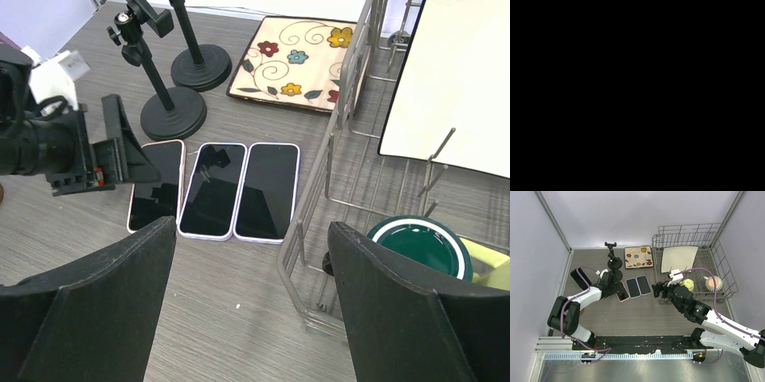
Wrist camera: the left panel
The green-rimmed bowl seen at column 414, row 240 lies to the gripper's right.
